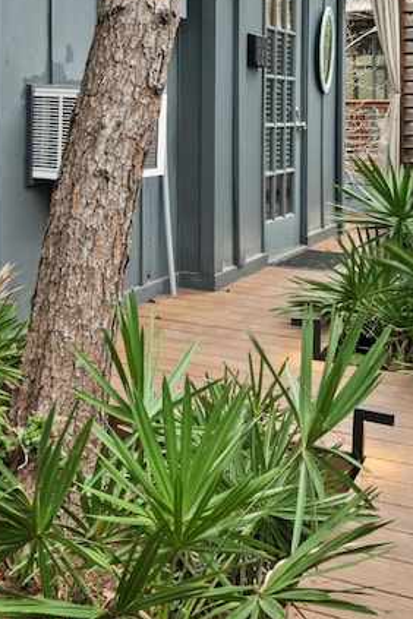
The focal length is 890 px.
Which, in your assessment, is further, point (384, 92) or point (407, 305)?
point (384, 92)

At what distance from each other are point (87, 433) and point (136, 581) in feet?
0.87

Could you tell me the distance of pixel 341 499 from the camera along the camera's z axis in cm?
198

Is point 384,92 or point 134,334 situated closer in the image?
point 134,334

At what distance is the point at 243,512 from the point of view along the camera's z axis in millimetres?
1763

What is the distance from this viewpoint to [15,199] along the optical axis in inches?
171

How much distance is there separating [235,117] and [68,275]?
3.69m

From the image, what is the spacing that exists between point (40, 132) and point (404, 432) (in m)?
2.28

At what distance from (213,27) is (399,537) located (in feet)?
13.6

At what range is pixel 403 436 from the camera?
10.4ft

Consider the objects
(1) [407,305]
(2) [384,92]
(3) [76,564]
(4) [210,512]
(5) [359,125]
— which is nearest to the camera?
(4) [210,512]

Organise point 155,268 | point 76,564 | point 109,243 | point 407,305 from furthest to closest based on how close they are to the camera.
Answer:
1. point 155,268
2. point 407,305
3. point 109,243
4. point 76,564

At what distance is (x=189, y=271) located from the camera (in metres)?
6.05

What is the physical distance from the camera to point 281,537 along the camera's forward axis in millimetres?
2137

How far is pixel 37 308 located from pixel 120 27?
88cm

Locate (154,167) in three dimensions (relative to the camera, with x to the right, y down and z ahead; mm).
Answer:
(-306, -844, 5243)

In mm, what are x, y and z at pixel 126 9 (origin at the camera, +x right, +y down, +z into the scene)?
(-239, -899, 2618)

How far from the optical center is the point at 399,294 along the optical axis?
4.03 m

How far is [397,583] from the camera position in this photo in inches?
86.5

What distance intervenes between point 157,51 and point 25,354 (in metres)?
1.01

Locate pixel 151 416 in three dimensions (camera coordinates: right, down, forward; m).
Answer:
(-0.11, 0.22, 1.91)

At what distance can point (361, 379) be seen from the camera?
1928mm

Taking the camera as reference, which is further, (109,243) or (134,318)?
(109,243)
